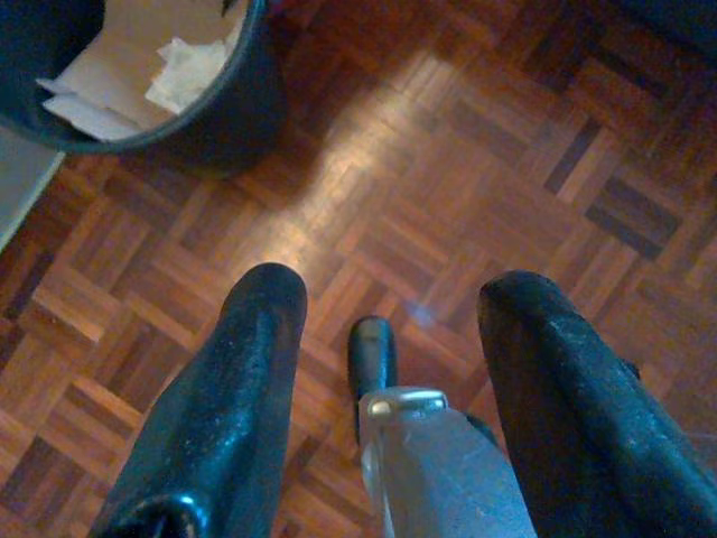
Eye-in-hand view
Estimate how far from the lens the black waste bin @ (214, 113) is. Report lengths in cm.
=> 41.1
What depth does the camera see the spot at (467, 148) at (cm)?
=> 66.3
Along the viewing direction, how far away is the spot at (332, 271) (cm)?
=> 67.9
Depth of the spot at (145, 433) from the viewer (cm)?
=> 6.0
Which sits further from the lens, the spot at (50, 66) or the spot at (331, 221)?
=> spot at (331, 221)
Would you say the spot at (149, 44) is behind the spot at (39, 206), depth-wise, from the camera's view? Yes or no?
=> no
Checking: how far is the black waste bin @ (214, 113) from the spot at (39, 206) (cm)?
=> 44.9
